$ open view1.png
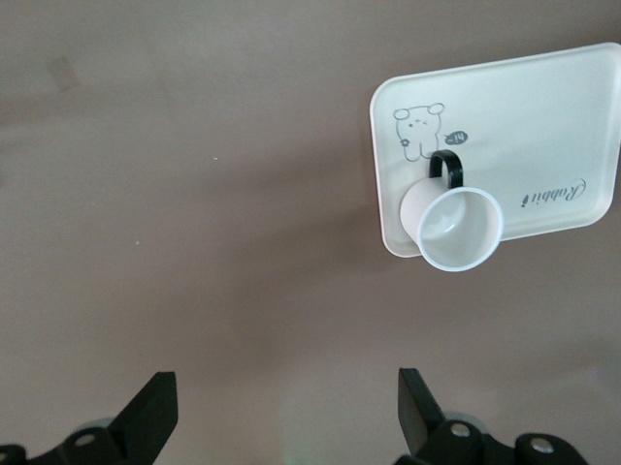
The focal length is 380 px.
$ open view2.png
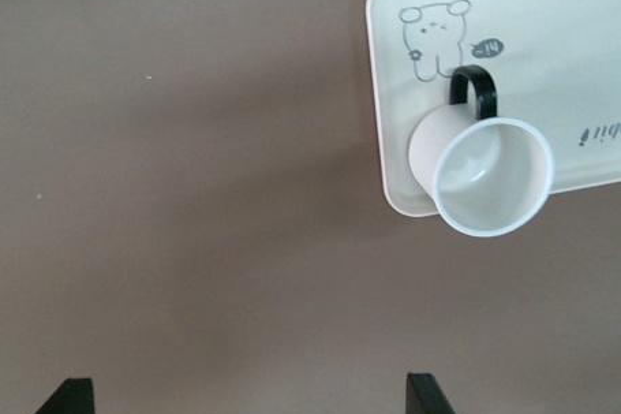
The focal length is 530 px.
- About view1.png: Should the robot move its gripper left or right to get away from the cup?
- left
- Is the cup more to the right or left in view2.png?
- right
